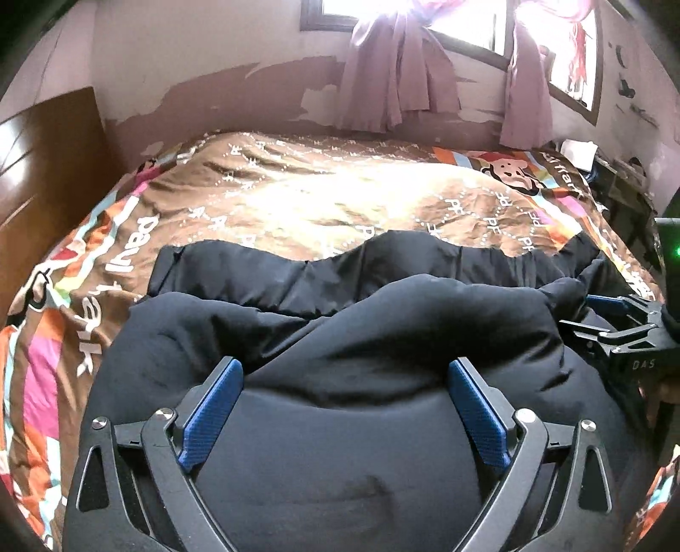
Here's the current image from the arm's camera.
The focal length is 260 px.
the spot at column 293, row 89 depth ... 73.5 cm
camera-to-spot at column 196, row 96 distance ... 66.3 cm
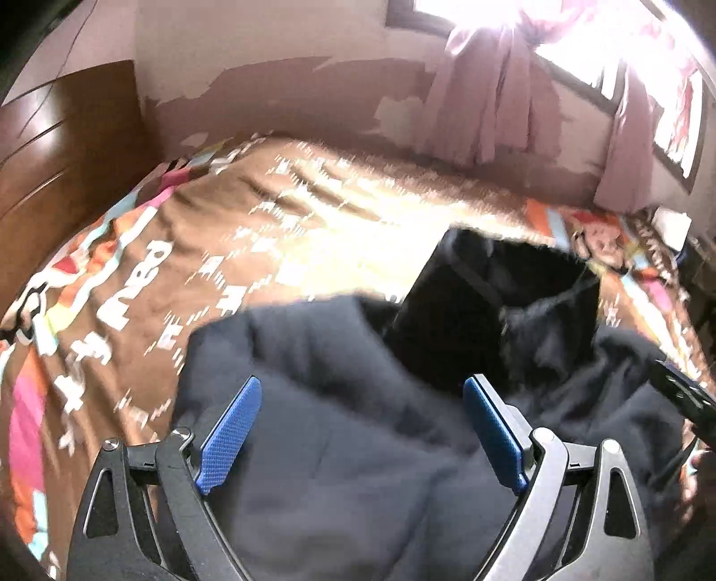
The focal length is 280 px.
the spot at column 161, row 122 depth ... 65.0 cm
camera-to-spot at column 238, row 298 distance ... 25.6 cm
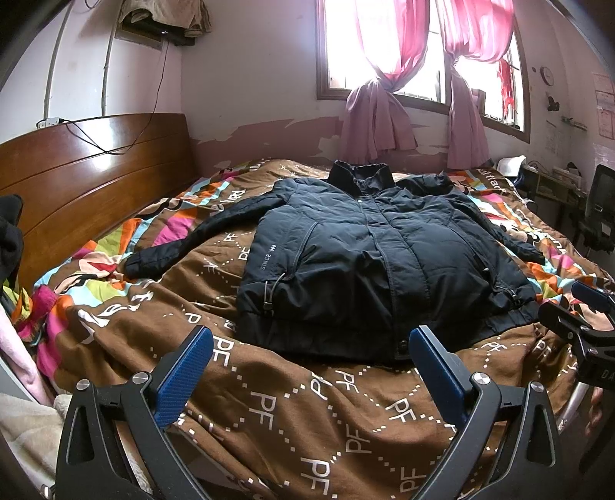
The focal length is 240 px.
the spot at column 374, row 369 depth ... 26.5 cm
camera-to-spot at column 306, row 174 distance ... 105.5 cm
